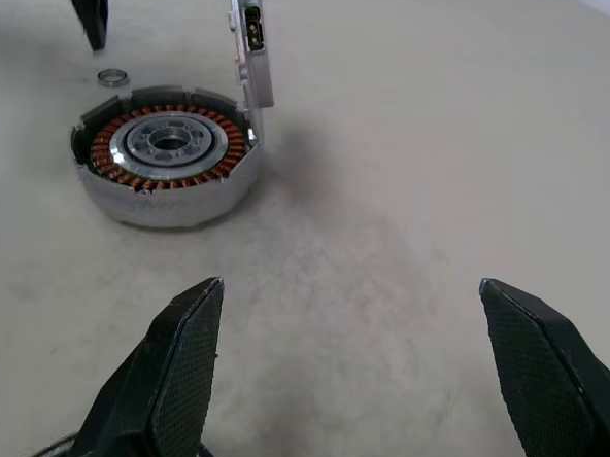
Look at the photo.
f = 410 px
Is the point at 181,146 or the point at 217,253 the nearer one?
the point at 217,253

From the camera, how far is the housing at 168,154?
roughly 18.7 centimetres

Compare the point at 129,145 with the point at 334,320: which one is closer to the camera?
the point at 334,320

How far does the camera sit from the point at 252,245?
roughly 18.1 centimetres

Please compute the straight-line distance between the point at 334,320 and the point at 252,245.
roughly 5.0 centimetres

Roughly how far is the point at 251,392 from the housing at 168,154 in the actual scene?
roughly 11.3 centimetres

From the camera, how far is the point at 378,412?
roughly 13.5 centimetres

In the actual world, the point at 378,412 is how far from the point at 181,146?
roughly 15.0 centimetres

